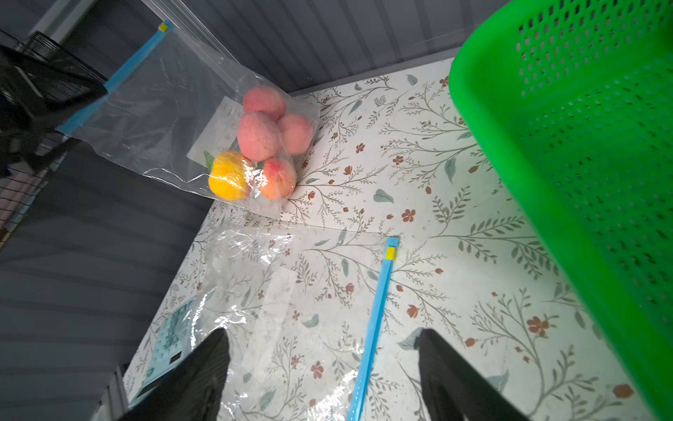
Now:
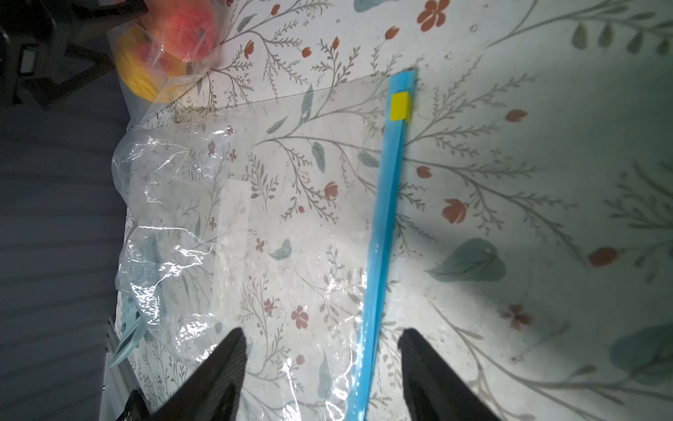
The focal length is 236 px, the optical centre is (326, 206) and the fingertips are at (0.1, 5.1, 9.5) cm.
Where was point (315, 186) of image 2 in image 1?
[340, 283]
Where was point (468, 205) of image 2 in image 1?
[418, 309]
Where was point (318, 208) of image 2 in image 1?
[340, 297]
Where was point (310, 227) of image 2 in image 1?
[333, 308]
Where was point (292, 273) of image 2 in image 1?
[317, 337]
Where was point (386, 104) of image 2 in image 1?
[384, 249]
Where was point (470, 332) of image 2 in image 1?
[417, 381]
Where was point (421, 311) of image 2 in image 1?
[393, 367]
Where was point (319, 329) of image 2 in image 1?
[330, 378]
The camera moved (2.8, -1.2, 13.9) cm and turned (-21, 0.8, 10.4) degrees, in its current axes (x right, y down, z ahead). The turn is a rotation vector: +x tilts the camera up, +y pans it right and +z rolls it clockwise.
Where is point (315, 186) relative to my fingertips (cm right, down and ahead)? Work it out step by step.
Match in image 1: (340, 283)
Lens distortion: small
With the camera's turn undone = (340, 283) rotated by (21, -0.8, -10.4) degrees = (341, 191)
Parallax in x = 341 − 315 = 26 px
Pixels from centre = 341 − 326 = 15 px
Depth = (focal length × move right − pixels from centre × move ahead) / parallax = (236 × 2.8 − 15 × 13.9) / 26 = (660.8 − 208.5) / 26 = 452.3 / 26 = 17.4 cm
Right of the camera = (x − centre x) × depth / focal length = (315 − 326) × 17.4 / 236 = -0.8 cm
Down from the camera = (y − centre y) × depth / focal length = (186 − 206) × 17.4 / 236 = -1.5 cm
From the fingertips = (right, down, depth) − fingertips = (-0.8, -1.5, 17.4) − (0.1, 5.1, 9.5) = (-0.9, -6.6, 7.9) cm
Between the fingers? no
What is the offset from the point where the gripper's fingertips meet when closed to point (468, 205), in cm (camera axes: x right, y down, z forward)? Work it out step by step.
Match in image 1: (418, 309)
Lens distortion: small
With the camera's turn undone = (418, 309) rotated by (21, -0.8, -10.4) degrees = (416, 201)
Parallax in x = 416 − 468 = -52 px
Pixels from centre = 416 − 326 = 90 px
Depth = (focal length × move right − pixels from centre × move ahead) / parallax = (236 × 2.8 − 90 × 13.9) / (-52) = (660.8 − 1251) / (-52) = -590.2 / (-52) = 11.4 cm
Right of the camera = (x − centre x) × depth / focal length = (468 − 326) × 11.4 / 236 = 6.9 cm
Down from the camera = (y − centre y) × depth / focal length = (205 − 206) × 11.4 / 236 = 0.0 cm
From the fingertips = (right, down, depth) − fingertips = (6.9, 0.0, 11.4) − (0.1, 5.1, 9.5) = (6.8, -5.1, 1.9) cm
Between the fingers? no
